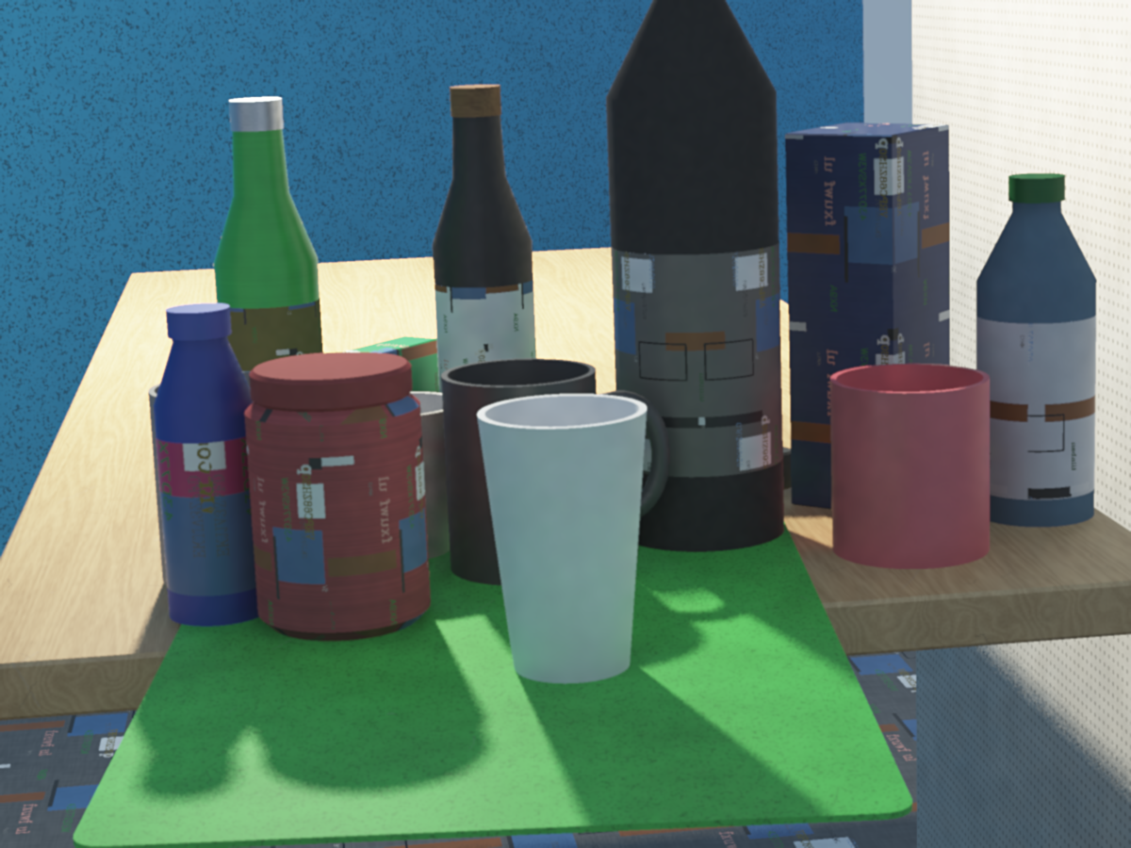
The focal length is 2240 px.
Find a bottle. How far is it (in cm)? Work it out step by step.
Position in the image: (204, 471)
Opposite edges: (200, 304), (209, 626)
Size in the image = √((209 - 200)² + (626 - 304)²) = 322 px
Real size ≈ 15.3 cm
Depth = focal length · real size / size in the image = 2240 · 15.3 / 322 = 106.4 cm
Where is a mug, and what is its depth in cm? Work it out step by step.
Position in the image: (910, 465)
Opposite edges: (831, 466), (989, 466)
Size in the image = 989 - 831 = 158 px
Real size ≈ 7.9 cm
Depth = focal length · real size / size in the image = 2240 · 7.9 / 158 = 112.0 cm
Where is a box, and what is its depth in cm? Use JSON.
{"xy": [860, 269], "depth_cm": 120.9}
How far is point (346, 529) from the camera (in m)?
1.02
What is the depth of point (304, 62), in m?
4.53
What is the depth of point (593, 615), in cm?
95.3
